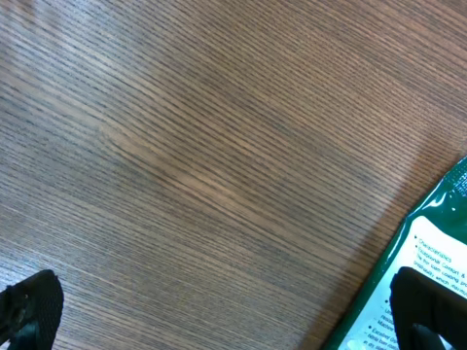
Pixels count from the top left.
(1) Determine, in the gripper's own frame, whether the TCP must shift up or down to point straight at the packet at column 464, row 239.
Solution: Down.
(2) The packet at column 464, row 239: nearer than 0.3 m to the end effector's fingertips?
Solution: Yes.
